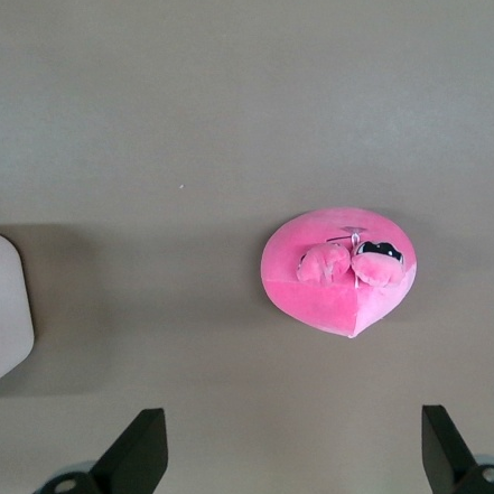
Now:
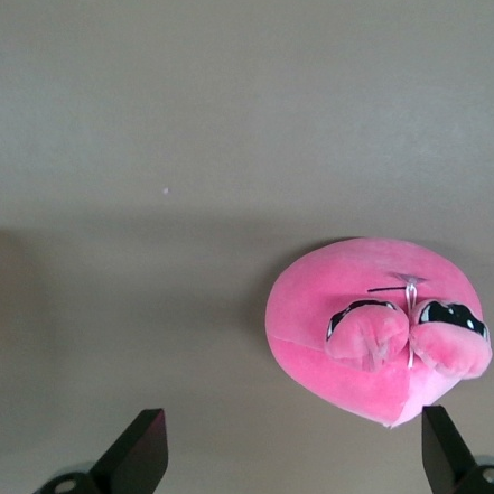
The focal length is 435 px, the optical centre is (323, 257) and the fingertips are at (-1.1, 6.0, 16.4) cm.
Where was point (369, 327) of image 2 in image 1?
[321, 256]
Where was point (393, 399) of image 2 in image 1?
[349, 312]
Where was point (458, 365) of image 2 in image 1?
[381, 277]
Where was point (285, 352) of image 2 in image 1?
[275, 290]
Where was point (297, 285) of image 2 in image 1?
[280, 242]
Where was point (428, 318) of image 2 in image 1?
[362, 251]
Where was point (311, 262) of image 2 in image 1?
[289, 226]
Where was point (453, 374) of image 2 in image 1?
[379, 285]
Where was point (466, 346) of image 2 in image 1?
[385, 265]
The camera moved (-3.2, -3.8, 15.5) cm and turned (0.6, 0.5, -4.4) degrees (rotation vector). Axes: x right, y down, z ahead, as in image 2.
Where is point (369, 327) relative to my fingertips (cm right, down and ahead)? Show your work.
In image 1: (321, 256)
Lens distortion: small
Without the rotation = (321, 256) rotated by (-0.6, -0.5, 4.4) degrees = (317, 260)
Disparity in y = 260 - 327 = -67 px
Pixels from centre = 260 - 257 = 3 px
Depth = (focal length * move down - pixels from centre * move ahead) / disparity = (435 * (-3.8) - 3 * 15.5) / (-67) = (-1653 - 46.5) / (-67) = -1699.5 / (-67) = 25.4 cm
Right of the camera = (x - centre x) * depth / focal length = (369 - 323) * 25.4 / 435 = 2.7 cm
Down from the camera = (y - centre y) * depth / focal length = (327 - 257) * 25.4 / 435 = 4.1 cm
Offset = (right, down, depth) - fingertips = (2.7, 4.1, 25.4) - (-1.1, 6.0, 16.4) = (3.8, -1.9, 9.0) cm
Between the fingers? no
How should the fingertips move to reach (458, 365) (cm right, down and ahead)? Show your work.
In image 1: (381, 277)
Lens distortion: small
Without the rotation = (381, 277) rotated by (-0.6, -0.5, 4.4) degrees = (375, 286)
Disparity in x = 375 - 458 = -83 px
Pixels from centre = 375 - 323 = 52 px
Depth = (focal length * move right - pixels from centre * move ahead) / disparity = (435 * (-3.2) - 52 * 15.5) / (-83) = (-1392 - 806) / (-83) = -2198 / (-83) = 26.5 cm
Right of the camera = (x - centre x) * depth / focal length = (458 - 323) * 26.5 / 435 = 8.2 cm
Down from the camera = (y - centre y) * depth / focal length = (365 - 257) * 26.5 / 435 = 6.6 cm
Offset = (right, down, depth) - fingertips = (8.2, 6.6, 26.5) - (-1.1, 6.0, 16.4) = (9.3, 0.6, 10.1) cm
Between the fingers? no
